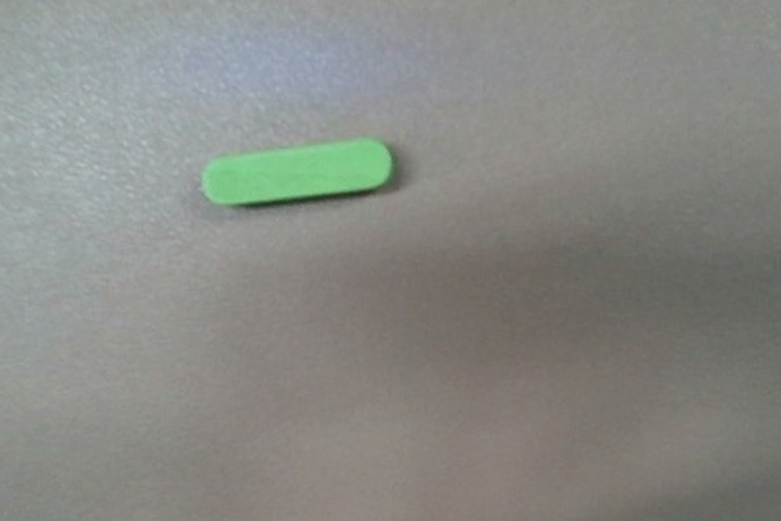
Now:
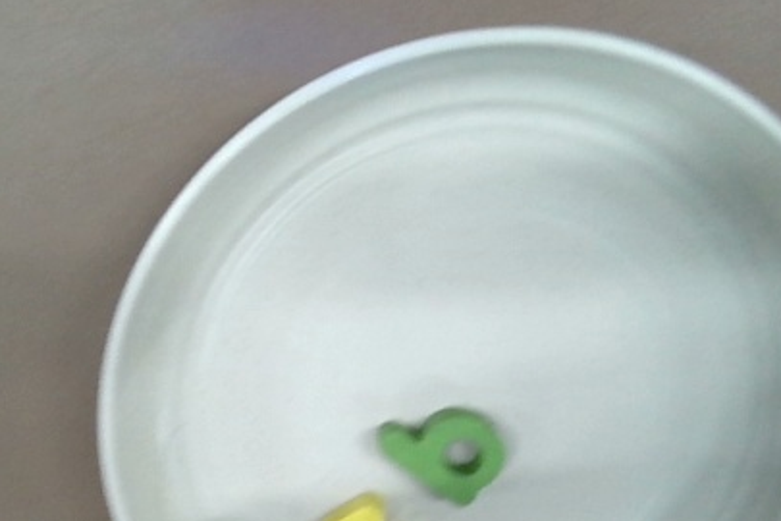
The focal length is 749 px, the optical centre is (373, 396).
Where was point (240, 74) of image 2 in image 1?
out of view
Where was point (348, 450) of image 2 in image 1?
out of view
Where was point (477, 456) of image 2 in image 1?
out of view
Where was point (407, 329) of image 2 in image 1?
out of view
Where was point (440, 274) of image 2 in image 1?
out of view
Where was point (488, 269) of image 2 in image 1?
out of view
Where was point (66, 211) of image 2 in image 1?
out of view
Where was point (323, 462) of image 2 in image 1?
out of view
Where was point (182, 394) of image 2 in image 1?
out of view
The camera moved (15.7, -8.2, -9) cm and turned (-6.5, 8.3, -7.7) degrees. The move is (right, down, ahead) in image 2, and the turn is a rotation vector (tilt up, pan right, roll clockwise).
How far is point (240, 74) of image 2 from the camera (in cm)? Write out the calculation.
Match in image 1: out of view, so can't triangulate
Depth ~ 18.0 cm
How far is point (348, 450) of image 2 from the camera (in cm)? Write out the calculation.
Match in image 1: out of view, so can't triangulate
Depth ~ 21.1 cm
